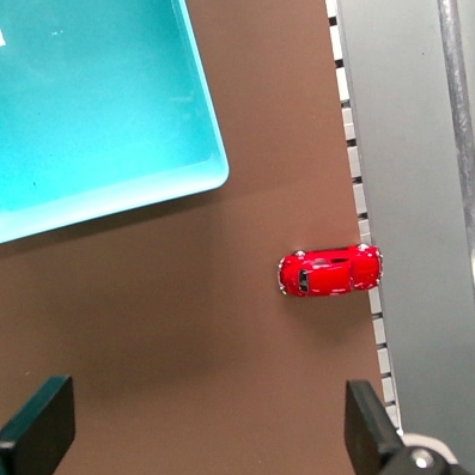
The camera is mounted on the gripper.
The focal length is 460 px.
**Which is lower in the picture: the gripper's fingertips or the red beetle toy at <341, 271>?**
the gripper's fingertips

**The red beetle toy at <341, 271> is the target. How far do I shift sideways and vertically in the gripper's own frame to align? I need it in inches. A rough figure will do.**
4 inches right, then 1 inch down

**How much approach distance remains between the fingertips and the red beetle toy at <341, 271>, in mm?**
307 millimetres

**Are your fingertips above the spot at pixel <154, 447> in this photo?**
yes

